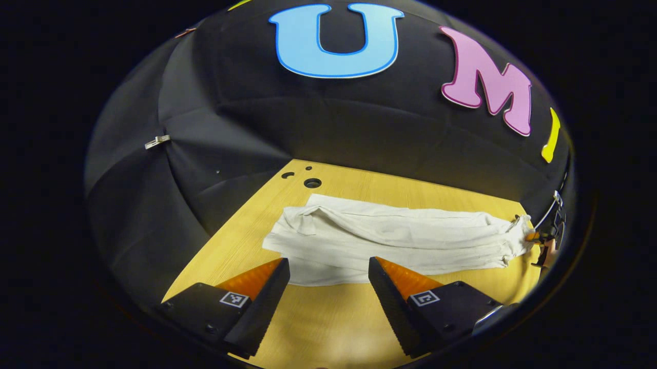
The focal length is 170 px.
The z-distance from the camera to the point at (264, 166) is 61 cm.
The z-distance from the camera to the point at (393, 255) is 29 cm.
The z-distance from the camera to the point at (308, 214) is 34 cm.
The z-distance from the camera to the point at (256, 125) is 49 cm.
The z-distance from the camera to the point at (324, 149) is 53 cm.
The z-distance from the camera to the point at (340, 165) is 58 cm.
